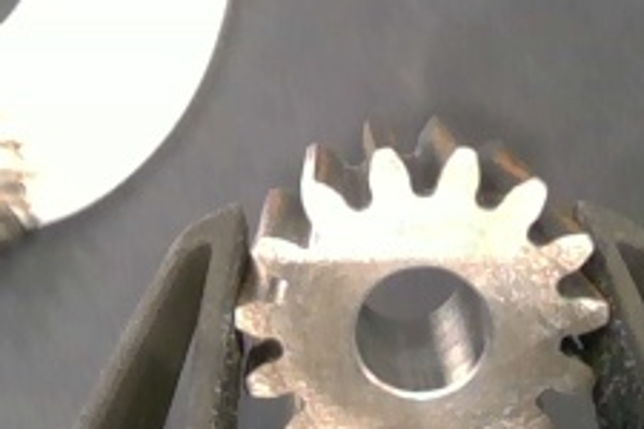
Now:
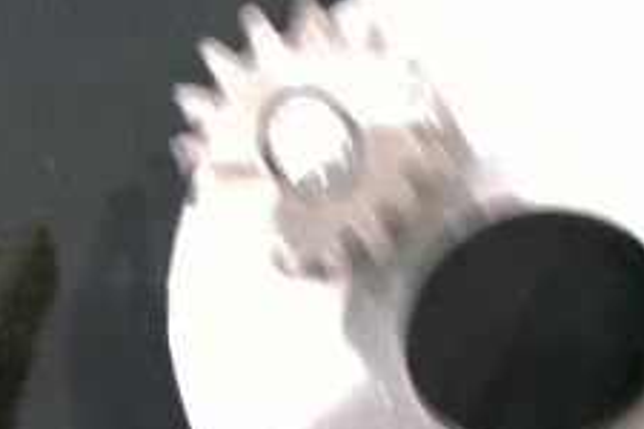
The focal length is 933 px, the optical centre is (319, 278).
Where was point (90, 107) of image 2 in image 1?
out of view
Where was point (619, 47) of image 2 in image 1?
out of view
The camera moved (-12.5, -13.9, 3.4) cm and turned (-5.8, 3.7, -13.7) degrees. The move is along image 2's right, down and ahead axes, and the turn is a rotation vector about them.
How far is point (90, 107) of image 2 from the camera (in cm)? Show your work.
In image 1: out of view, so can't triangulate
Depth: about 17.8 cm
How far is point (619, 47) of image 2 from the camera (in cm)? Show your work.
In image 1: out of view, so can't triangulate
Depth: about 15.5 cm
